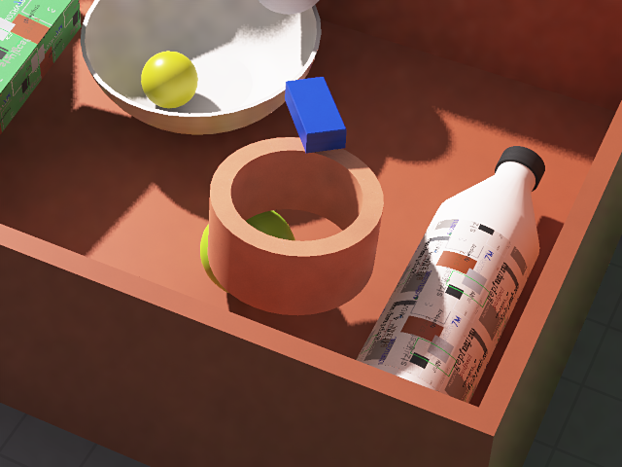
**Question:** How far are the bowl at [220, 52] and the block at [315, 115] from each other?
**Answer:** 22.1 cm

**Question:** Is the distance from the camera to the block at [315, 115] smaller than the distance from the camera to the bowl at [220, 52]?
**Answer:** yes

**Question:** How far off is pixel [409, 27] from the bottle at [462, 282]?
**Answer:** 27.7 cm

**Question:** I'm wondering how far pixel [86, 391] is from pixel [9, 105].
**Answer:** 23.3 cm

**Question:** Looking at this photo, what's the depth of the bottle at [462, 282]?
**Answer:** 80.4 cm

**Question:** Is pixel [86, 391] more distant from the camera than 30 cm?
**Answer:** yes

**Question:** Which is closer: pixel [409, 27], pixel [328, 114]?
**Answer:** pixel [328, 114]

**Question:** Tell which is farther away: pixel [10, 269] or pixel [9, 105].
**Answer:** pixel [9, 105]

